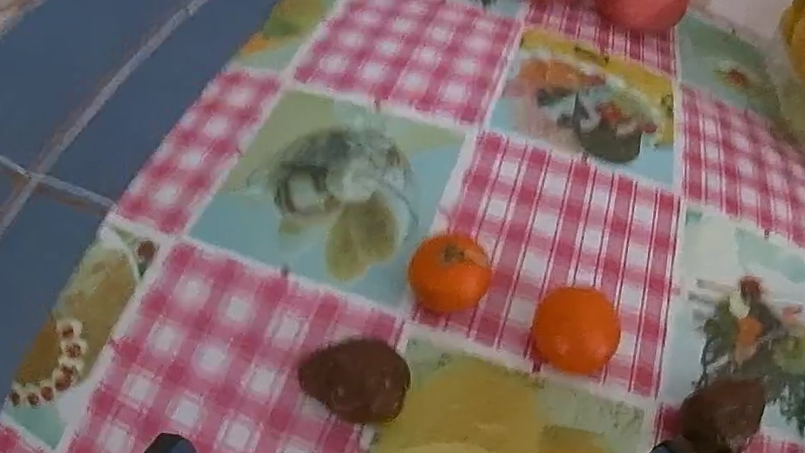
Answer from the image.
Tell me the distance from the viewpoint to the dark brown avocado.
A. 34.5 cm
B. 19.8 cm
Answer:
B
check: width of the dark brown avocado < 6 cm?
A. No
B. Yes
Answer:
B
